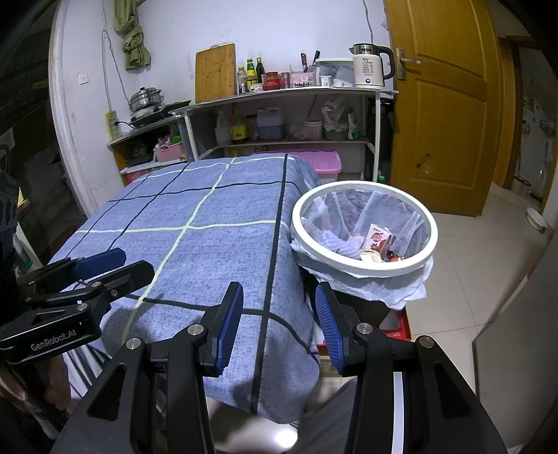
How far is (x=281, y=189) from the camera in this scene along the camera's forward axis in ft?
1.360

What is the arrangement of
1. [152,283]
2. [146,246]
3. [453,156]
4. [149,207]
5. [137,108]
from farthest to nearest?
[137,108], [453,156], [149,207], [146,246], [152,283]

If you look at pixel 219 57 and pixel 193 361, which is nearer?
pixel 193 361

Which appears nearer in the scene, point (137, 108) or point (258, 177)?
point (258, 177)

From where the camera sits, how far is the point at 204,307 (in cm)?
21.6

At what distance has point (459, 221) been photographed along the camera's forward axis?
1.048 metres

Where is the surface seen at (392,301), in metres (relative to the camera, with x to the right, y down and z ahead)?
(0.157, 0.091, 0.255)

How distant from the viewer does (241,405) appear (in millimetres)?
144

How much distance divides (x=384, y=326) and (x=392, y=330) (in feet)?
0.077

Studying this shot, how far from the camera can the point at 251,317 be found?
0.202 m

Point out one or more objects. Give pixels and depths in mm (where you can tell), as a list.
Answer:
- pink storage box (321,162): 1069 mm
- wooden door (442,104)

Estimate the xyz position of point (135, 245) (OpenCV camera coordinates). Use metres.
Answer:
(-0.255, 0.019, 0.324)

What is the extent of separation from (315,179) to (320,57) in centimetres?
104.1

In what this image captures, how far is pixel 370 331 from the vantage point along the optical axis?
0.236 feet

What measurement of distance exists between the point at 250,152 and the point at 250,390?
1.466 m

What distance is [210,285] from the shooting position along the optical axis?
0.242 metres

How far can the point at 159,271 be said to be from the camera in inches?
10.45

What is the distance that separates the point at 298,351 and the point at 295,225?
0.176 meters
